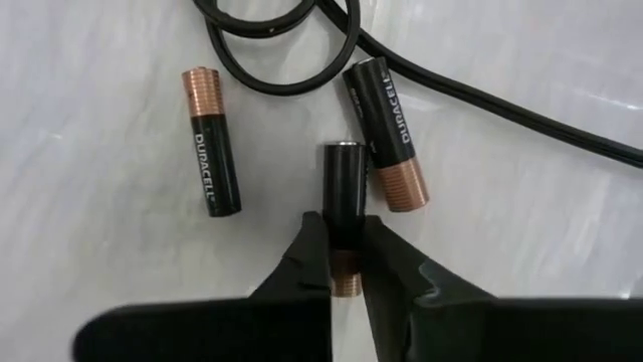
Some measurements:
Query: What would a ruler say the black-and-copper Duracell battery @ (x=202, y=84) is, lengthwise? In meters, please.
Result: 0.044m
